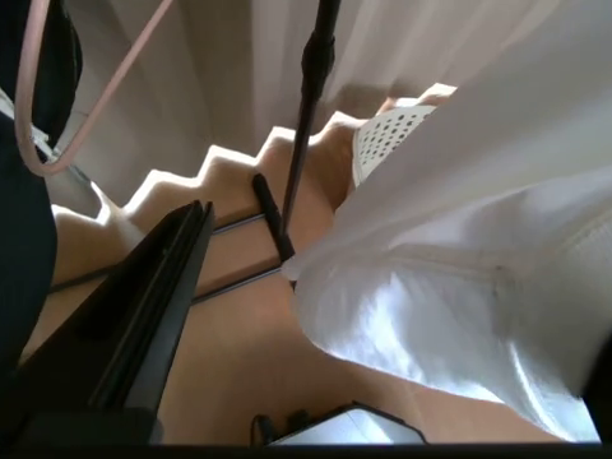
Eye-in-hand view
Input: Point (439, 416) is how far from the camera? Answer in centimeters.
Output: 114.9 centimeters
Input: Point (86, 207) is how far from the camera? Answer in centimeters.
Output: 111.1 centimeters
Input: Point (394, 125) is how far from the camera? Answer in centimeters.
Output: 111.7 centimeters
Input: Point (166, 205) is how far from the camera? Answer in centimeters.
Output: 122.7 centimeters
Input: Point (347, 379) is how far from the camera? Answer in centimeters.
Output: 114.9 centimeters
